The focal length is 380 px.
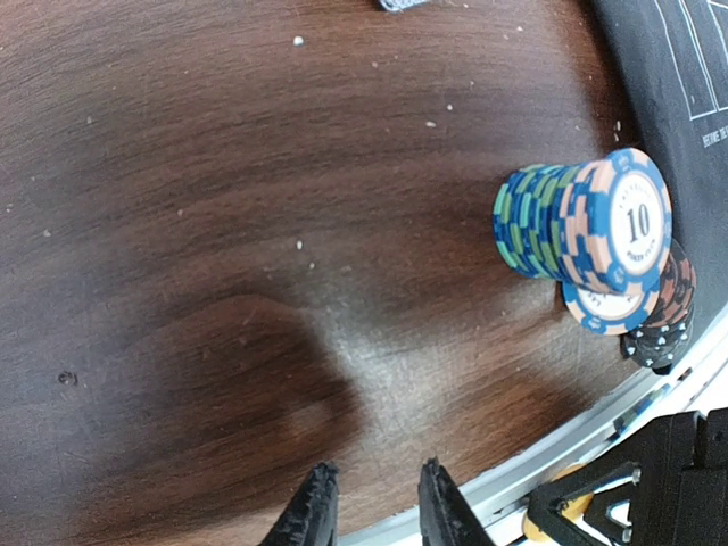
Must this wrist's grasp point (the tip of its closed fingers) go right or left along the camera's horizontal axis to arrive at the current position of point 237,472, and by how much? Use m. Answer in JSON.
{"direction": "left", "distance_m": 0.045}

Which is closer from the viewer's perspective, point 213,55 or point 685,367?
point 213,55

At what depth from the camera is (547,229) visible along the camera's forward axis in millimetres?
101

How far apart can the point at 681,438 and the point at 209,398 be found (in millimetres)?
150

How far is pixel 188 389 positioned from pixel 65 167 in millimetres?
73

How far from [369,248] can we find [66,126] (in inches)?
3.84

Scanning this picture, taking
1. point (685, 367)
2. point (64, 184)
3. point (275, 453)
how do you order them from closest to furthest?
point (64, 184), point (275, 453), point (685, 367)

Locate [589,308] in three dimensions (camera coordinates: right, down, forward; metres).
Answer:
(0.082, 0.010, 0.130)

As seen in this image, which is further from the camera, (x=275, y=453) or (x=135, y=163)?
(x=275, y=453)

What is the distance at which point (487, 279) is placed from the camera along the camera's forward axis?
126 millimetres

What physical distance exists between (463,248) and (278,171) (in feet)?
0.204

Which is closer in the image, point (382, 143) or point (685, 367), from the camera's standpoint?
point (382, 143)

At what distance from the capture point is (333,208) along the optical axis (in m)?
0.106

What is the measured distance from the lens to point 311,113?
3.94 inches

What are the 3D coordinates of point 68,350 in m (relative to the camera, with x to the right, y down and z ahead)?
(-0.089, 0.019, 0.085)

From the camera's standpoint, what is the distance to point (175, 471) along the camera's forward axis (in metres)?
0.099

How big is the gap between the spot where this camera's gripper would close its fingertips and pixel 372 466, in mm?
29

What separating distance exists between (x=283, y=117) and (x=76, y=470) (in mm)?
129

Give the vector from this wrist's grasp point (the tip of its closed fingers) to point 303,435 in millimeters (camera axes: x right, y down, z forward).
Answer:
(-23, -5, 18)

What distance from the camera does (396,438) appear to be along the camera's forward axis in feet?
0.401

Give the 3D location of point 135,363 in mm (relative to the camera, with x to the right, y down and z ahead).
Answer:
(-68, 23, 93)

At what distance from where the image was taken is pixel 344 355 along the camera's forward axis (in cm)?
11.2

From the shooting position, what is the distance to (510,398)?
136mm

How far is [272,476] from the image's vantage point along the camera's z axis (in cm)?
11.0

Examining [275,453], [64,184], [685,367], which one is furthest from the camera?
[685,367]

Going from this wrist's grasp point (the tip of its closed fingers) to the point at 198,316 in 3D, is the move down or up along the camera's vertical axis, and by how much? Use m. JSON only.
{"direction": "up", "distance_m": 0.043}

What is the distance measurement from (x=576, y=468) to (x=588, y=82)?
0.590ft
